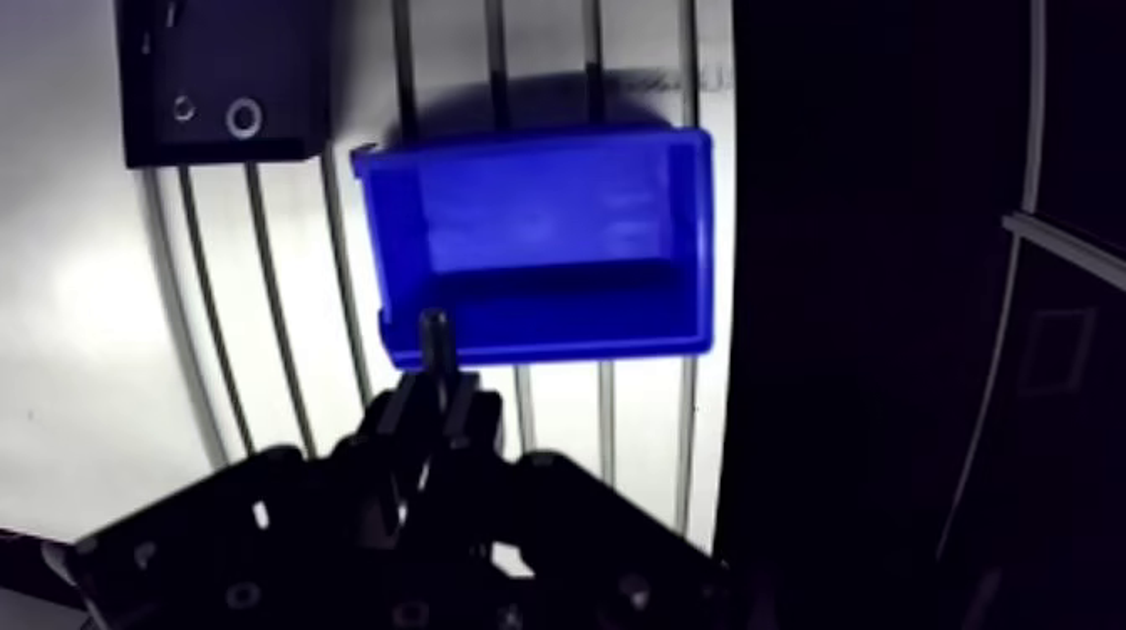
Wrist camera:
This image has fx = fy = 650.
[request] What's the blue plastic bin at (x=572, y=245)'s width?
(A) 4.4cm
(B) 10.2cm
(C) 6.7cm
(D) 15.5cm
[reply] B
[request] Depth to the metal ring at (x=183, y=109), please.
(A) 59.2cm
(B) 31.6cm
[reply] B
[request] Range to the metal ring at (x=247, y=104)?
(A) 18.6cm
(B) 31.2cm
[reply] B
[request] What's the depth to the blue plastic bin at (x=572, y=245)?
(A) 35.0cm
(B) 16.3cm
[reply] A
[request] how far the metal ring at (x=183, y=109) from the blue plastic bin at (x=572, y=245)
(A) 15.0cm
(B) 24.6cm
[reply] B
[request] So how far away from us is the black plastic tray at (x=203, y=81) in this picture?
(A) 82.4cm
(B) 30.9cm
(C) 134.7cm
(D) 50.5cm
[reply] B
